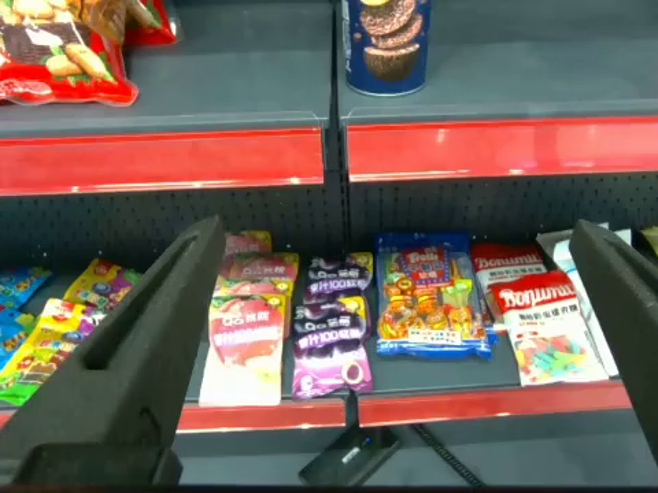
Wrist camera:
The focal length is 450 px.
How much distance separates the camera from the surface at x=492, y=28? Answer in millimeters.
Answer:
455 millimeters
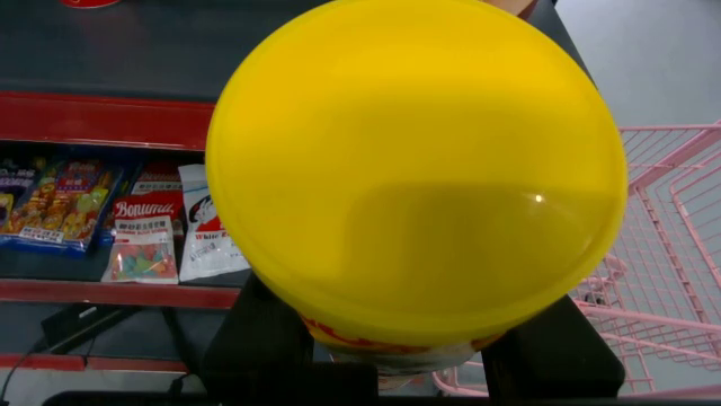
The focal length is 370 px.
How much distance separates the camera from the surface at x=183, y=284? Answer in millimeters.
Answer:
649 millimeters
